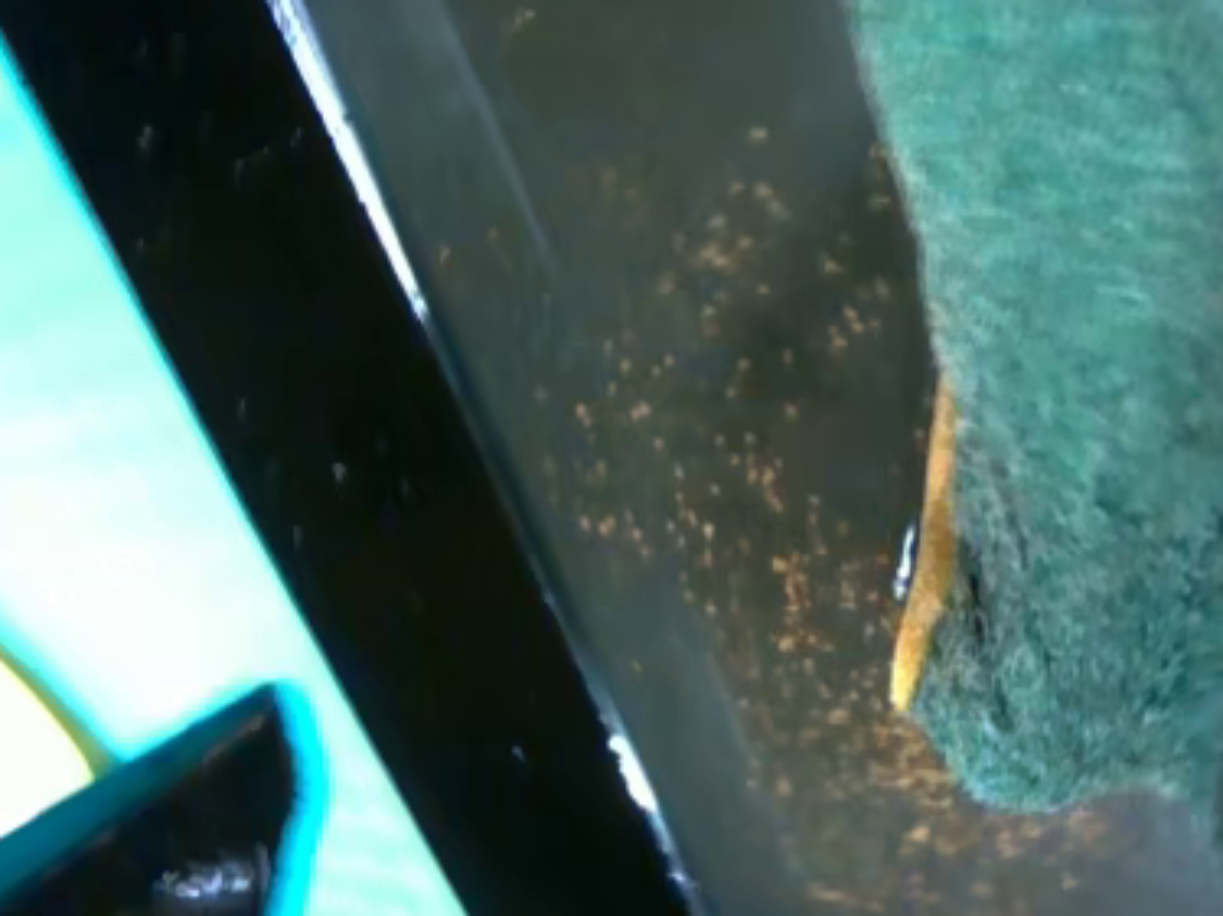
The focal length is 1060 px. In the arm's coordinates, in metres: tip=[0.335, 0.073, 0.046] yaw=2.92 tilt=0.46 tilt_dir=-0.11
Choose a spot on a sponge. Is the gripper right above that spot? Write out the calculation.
Sponge: pixel (1211, 50)
Going straight down, the gripper lands at: (896, 534)
Error right in the picture ~ 0.025 m
Error up in the picture ~ 0.059 m
Picture right, in the arm's axes = (cos(yaw), sin(yaw)) = (cos(2.92), sin(2.92)) = (-0.976, 0.220)
Picture up, in the arm's axes = (-sin(yaw), cos(yaw)) = (-0.220, -0.976)
Move = error right * picture right + error up * picture up = 0.025 * (-0.976, 0.220) + 0.059 * (-0.220, -0.976) = (-0.037, -0.052) m
Target = tip + move = (0.335, 0.073) + (-0.037, -0.052) = (0.298, 0.021) m
Length of the move = sqrt((-0.037)**2 + (-0.052)**2) = 0.064 m
Lined up (within 0.02 m)? 0.064 >= 0.02, so no
